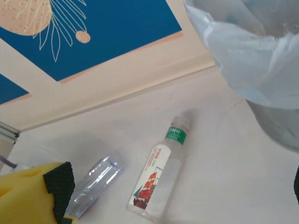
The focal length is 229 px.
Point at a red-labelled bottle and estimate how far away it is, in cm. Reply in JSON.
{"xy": [159, 177], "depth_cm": 40.4}
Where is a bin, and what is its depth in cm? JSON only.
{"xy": [298, 122], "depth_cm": 29.0}
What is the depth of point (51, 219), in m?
0.081
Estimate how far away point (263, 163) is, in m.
0.399
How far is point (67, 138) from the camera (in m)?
0.699
